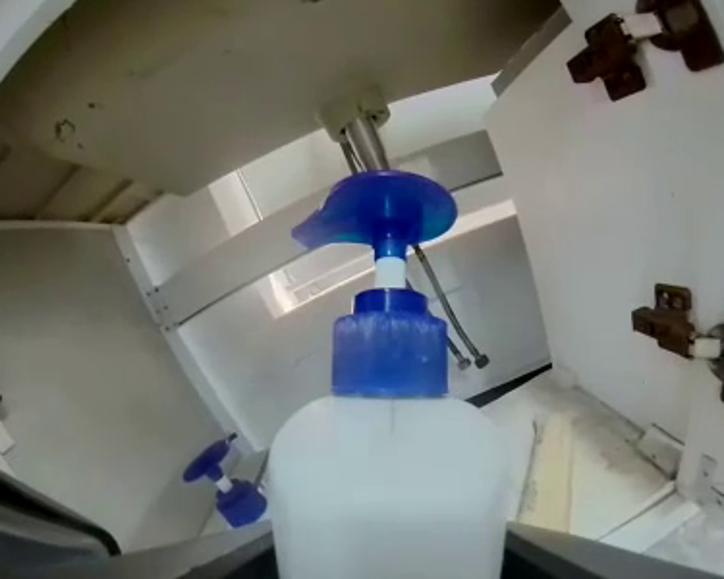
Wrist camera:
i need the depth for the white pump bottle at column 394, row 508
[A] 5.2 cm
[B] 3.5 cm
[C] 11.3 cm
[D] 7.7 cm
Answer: A
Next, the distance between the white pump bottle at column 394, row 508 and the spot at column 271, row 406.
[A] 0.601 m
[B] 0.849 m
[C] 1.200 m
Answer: A
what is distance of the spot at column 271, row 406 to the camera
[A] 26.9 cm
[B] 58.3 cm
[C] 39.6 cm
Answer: B
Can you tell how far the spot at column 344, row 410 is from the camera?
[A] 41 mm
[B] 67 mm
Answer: B
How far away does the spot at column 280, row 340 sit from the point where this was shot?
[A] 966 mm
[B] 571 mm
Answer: B
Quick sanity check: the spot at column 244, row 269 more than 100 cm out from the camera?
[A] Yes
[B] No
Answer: B
